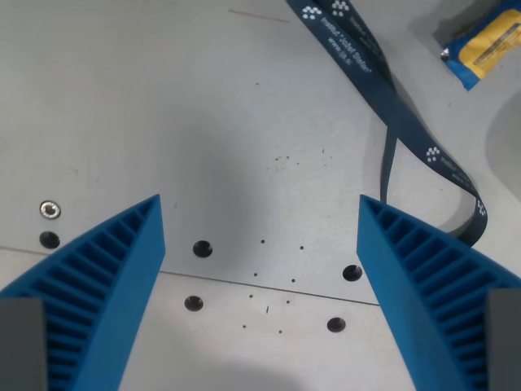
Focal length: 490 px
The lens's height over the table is 15.2 inches.
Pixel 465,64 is 1.1 inches above the table.
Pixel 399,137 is 0.7 inches above the table.
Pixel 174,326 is 0.0 inches above the table.
